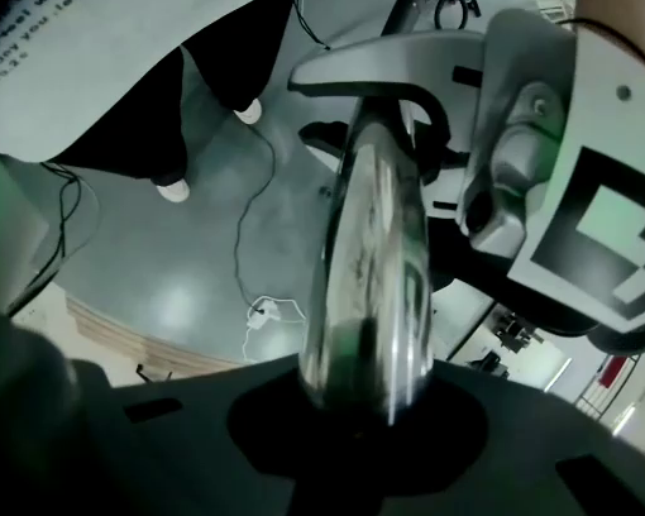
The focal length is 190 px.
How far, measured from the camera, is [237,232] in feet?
3.26

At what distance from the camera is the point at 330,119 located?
0.85 metres

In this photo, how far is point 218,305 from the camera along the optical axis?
45.71 inches

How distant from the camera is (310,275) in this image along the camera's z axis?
1.23 m

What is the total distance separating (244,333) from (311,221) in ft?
2.96

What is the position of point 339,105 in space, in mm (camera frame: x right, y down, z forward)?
(56, -779, 820)

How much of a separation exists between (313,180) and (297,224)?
0.832 feet

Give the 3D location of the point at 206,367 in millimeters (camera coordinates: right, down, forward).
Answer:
(-1059, 953, 1503)

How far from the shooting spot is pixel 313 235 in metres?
1.12

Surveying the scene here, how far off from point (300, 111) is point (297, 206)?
48.0 centimetres

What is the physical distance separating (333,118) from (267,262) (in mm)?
858

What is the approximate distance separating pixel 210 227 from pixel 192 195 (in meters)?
0.18

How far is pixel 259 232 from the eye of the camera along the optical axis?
102.4 centimetres

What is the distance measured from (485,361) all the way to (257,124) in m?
6.55

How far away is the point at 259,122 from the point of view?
0.78 meters

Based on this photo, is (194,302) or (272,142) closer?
(272,142)

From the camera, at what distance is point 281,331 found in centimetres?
138.0

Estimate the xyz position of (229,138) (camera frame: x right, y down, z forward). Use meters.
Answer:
(-0.450, -0.541, 0.784)

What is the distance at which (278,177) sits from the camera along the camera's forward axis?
0.93 m

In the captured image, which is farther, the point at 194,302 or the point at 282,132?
the point at 194,302
